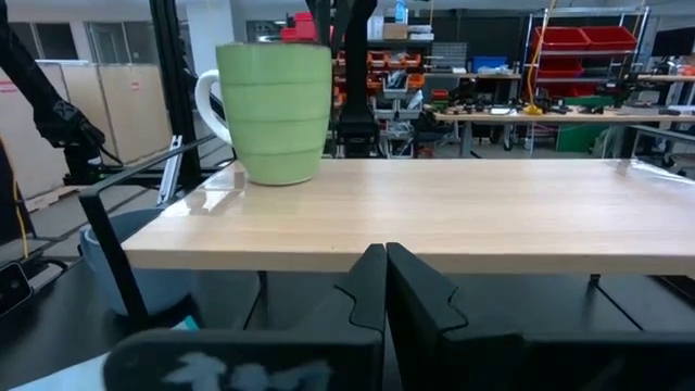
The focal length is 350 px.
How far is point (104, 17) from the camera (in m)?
3.594
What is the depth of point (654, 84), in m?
3.028
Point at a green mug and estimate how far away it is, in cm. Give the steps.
Position in the image: (272, 76)
Endpoints: (262, 43), (262, 184)
Size in the image = 184 - 43 = 141 px
Real size: about 10.8 cm
Depth = focal length * real size / size in the image = 350 * 10.8 / 141 = 26.8 cm
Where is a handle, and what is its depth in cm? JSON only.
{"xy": [209, 79], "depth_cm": 30.6}
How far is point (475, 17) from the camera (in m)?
3.541
